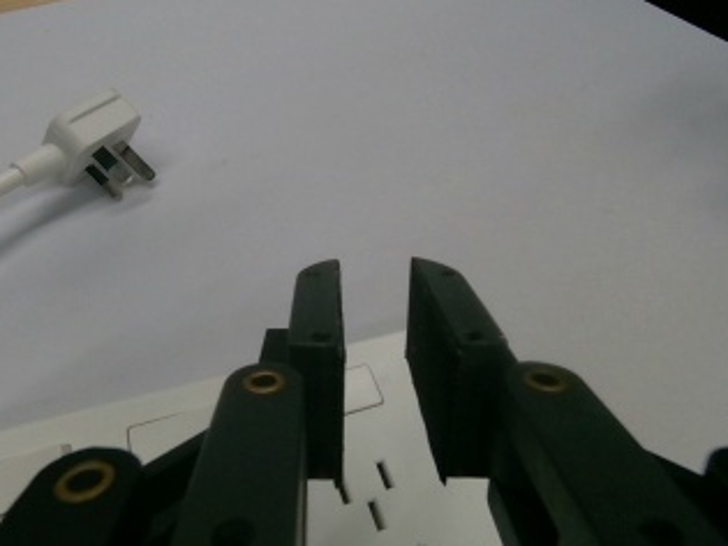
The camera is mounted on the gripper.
depth margin the white plug at pixel (98, 142) over the point at (149, 528) (cm): 13
the point at (689, 227) range from camera (cm): 28
depth at the point at (384, 345) (cm): 17
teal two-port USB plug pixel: Not visible
